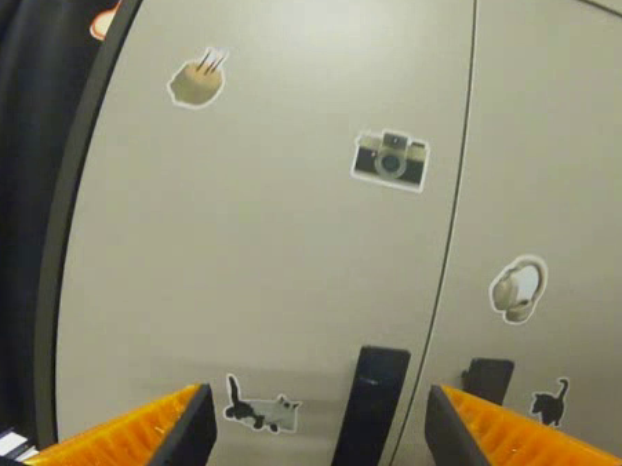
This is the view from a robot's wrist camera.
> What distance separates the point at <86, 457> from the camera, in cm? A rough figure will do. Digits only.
10
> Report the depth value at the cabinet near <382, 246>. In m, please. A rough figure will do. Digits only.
0.25
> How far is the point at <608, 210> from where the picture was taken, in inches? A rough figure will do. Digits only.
10
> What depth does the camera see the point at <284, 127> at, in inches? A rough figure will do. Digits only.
10
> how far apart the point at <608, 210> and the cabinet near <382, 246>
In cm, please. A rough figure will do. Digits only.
16
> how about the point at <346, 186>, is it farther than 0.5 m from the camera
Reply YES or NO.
NO
